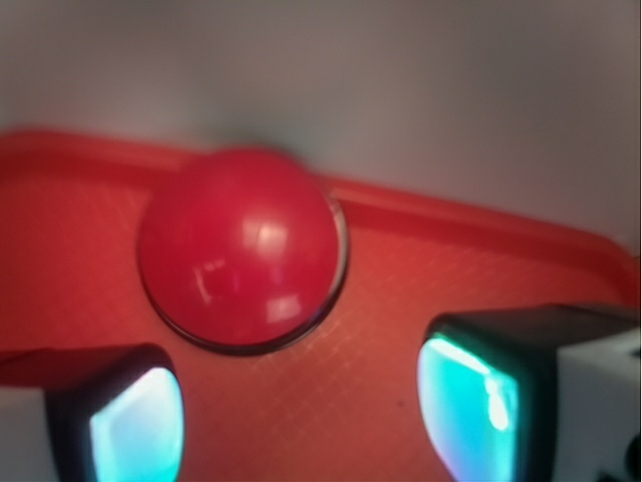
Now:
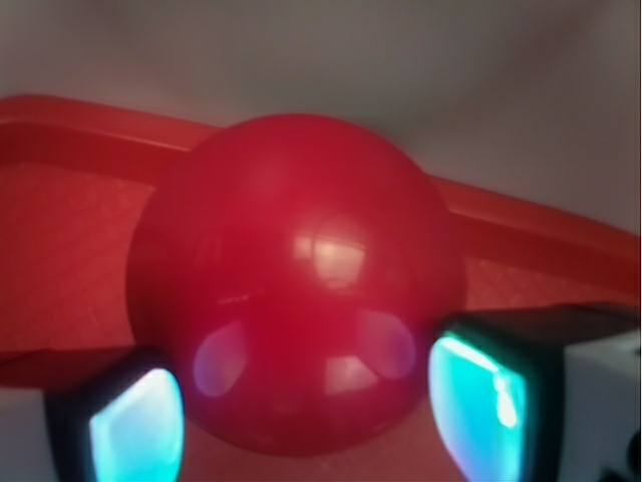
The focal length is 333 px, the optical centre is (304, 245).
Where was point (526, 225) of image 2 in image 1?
[409, 208]
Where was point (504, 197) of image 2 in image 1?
[394, 189]
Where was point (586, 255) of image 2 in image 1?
[459, 228]
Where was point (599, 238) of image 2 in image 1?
[469, 215]
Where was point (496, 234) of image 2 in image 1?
[389, 215]
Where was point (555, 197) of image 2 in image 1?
[432, 187]
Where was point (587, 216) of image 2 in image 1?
[460, 200]
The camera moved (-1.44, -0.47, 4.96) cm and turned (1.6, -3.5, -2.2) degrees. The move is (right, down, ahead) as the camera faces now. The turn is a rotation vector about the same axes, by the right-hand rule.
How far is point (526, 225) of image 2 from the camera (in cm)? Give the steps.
In image 1: (409, 208)
Lens distortion: too large to triangulate
Depth ~ 11.2 cm
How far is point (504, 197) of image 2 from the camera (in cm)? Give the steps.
In image 1: (394, 189)
Lens distortion: small
Without the rotation = (394, 189) rotated by (-1.6, 3.5, 2.2) degrees = (418, 201)
Parallax in x = 418 - 504 = -86 px
Pixels from centre = 418 - 304 = 114 px
Depth = (focal length * move right - pixels from centre * move ahead) / parallax = (333 * (-1.44) - 114 * 4.96) / (-86) = (-479.52 - 565.44) / (-86) = -1044.96 / (-86) = 12.2 cm
